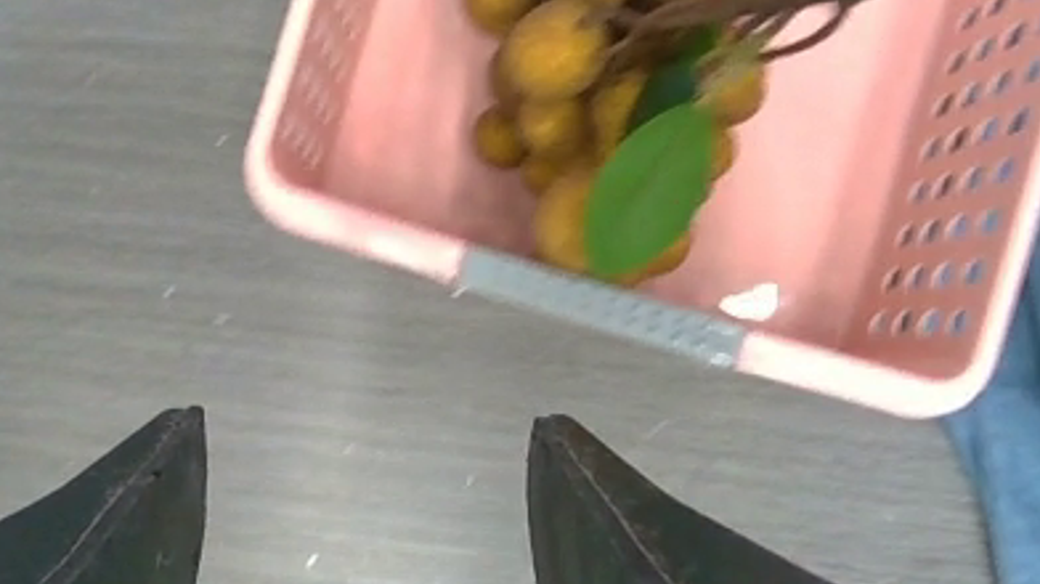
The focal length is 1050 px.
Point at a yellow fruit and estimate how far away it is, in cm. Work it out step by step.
Pixel: (555, 49)
Opposite edges: (505, 49), (606, 49)
Size in the image = 606 - 505 = 101 px
True size ~ 2.6 cm
Depth = focal length * true size / size in the image = 1050 * 2.6 / 101 = 27.0 cm
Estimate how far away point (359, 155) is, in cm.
36.8
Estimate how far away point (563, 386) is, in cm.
36.5
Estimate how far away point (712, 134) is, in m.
0.25
